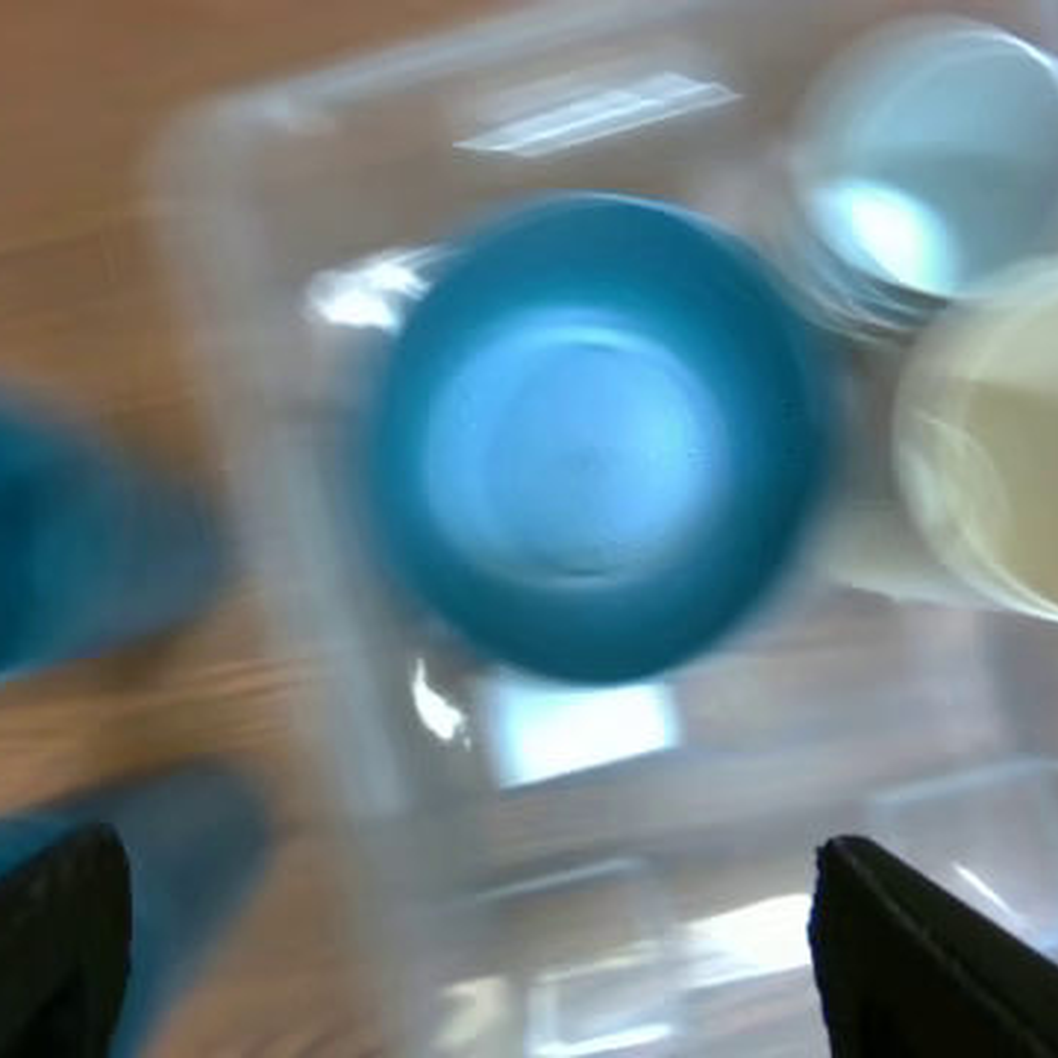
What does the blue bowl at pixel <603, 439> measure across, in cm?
The blue bowl at pixel <603, 439>: about 16.1 cm.
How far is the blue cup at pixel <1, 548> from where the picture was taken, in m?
The depth is 0.355 m.
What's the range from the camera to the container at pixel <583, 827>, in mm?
It's 410 mm away.
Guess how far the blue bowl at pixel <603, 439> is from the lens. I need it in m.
The depth is 0.384 m.
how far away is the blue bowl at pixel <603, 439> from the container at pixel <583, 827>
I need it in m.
~0.166 m
